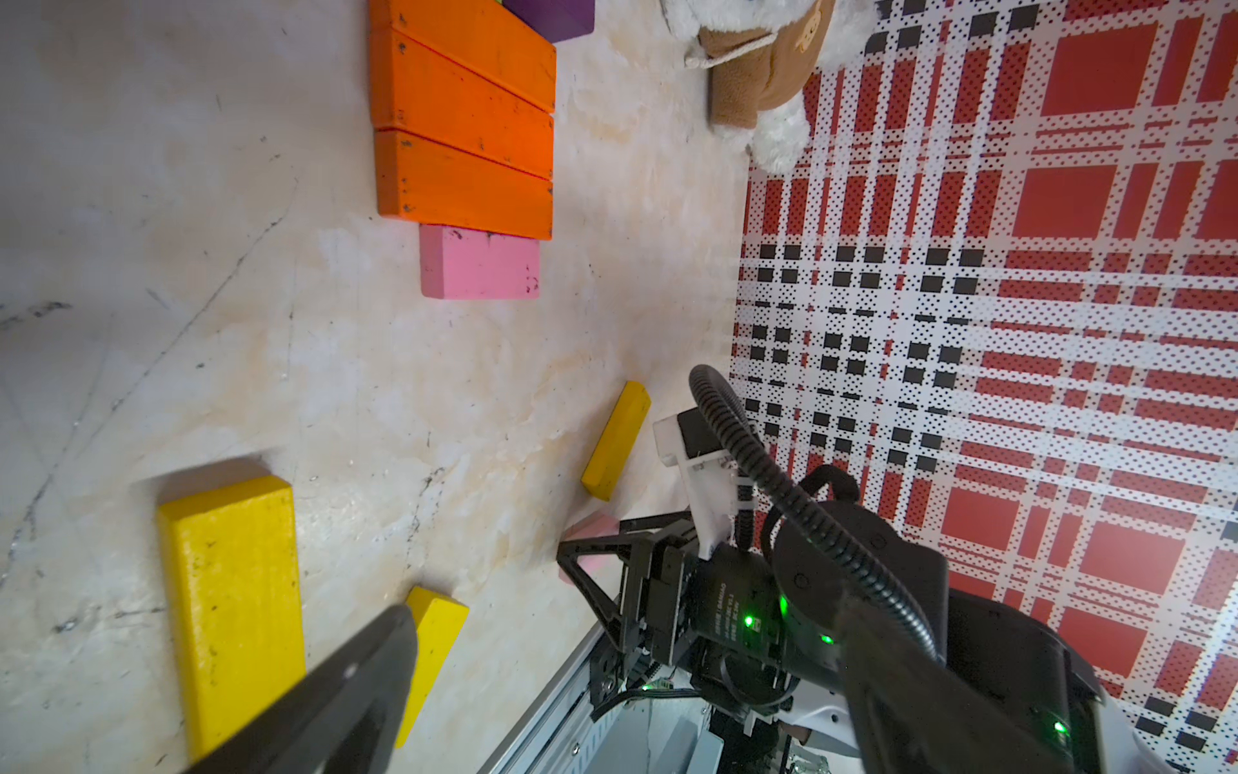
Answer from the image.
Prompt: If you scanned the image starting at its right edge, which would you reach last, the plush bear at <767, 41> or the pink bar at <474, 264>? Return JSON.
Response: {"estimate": "the pink bar"}

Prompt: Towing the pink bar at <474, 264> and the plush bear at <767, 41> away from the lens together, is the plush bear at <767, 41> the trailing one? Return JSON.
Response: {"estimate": "no"}

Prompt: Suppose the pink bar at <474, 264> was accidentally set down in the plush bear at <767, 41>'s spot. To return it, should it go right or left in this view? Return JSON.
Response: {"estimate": "left"}

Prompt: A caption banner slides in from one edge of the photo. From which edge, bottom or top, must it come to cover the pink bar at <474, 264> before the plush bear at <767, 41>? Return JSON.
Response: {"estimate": "bottom"}

